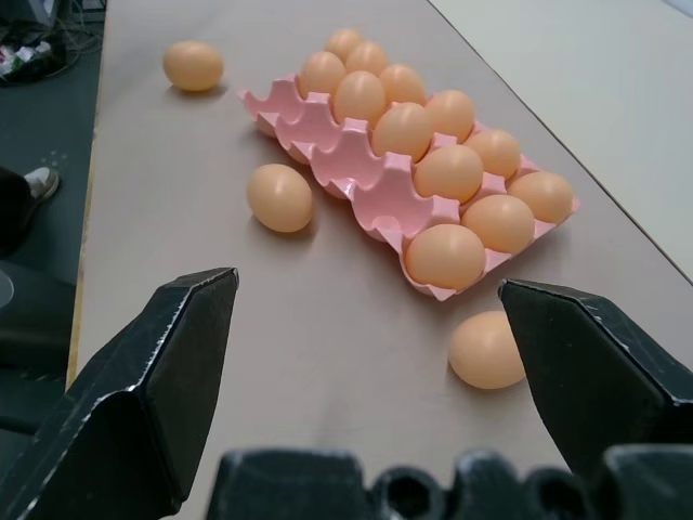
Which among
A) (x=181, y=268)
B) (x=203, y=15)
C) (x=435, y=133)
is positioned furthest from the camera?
(x=203, y=15)

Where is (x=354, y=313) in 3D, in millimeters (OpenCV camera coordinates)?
(7, 32, 248)

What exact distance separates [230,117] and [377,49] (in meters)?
0.137

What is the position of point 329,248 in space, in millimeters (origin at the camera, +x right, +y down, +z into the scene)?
(-8, -6, 278)

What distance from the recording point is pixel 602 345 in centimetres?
6.7

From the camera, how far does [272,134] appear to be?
331 millimetres

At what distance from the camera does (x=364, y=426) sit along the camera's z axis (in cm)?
20.8

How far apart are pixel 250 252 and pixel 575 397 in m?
0.219

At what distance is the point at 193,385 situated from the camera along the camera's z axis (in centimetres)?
7.0

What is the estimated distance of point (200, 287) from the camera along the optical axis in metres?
0.077

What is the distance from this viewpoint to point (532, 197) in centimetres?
27.2

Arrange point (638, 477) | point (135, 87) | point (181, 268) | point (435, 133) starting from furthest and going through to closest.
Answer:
point (135, 87), point (435, 133), point (181, 268), point (638, 477)

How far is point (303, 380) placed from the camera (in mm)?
219

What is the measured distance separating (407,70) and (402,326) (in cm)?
20.8

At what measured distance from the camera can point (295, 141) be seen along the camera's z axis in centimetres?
31.3

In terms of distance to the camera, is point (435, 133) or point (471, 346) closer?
point (471, 346)

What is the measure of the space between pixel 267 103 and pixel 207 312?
0.989 ft

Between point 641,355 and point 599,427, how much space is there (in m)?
0.014

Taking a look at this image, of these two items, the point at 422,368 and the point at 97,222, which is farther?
the point at 97,222

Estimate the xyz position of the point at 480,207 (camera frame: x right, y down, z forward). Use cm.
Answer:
(8.5, -3.1, 26.2)

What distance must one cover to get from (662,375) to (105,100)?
411 millimetres

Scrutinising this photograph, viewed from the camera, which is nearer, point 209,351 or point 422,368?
point 209,351

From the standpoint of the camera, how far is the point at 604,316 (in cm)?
7.0
